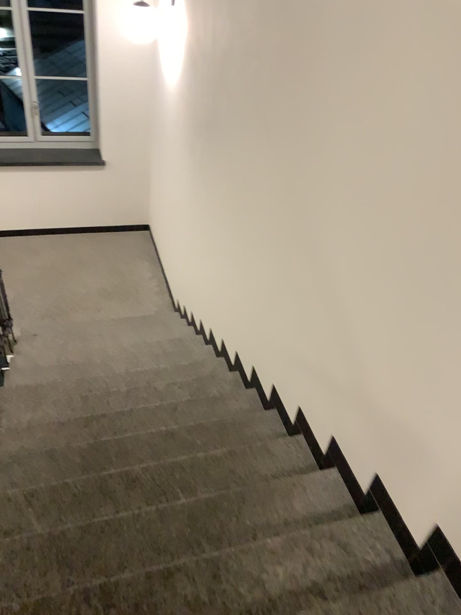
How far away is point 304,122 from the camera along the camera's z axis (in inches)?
89.1

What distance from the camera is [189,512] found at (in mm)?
2053

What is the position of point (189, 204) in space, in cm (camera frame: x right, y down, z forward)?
(-35, -86, 452)

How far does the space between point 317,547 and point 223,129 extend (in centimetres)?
263

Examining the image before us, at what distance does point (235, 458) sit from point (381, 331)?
39.9 inches

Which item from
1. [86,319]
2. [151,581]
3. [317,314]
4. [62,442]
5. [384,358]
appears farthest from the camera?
[86,319]

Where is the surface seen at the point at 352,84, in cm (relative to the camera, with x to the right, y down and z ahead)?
(45, -80, 188)

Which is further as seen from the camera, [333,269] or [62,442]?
[62,442]

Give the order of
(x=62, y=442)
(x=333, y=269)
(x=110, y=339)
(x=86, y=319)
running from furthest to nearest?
1. (x=86, y=319)
2. (x=110, y=339)
3. (x=62, y=442)
4. (x=333, y=269)

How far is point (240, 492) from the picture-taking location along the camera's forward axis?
2178 mm

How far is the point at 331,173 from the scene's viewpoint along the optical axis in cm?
210

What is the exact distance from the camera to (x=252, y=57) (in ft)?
9.23

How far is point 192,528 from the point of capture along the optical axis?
196 cm

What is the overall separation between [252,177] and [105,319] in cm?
252

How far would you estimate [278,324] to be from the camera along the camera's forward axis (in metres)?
2.79

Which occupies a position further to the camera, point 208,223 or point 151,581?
point 208,223

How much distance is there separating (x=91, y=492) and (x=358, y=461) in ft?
3.74

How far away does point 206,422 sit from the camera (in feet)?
9.34

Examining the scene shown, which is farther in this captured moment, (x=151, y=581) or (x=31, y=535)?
(x=31, y=535)

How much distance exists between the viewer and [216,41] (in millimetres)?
3480

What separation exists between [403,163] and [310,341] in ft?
3.39

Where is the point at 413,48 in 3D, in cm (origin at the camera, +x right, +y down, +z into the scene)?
(56, -77, 155)

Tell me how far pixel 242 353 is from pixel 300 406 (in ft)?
3.00
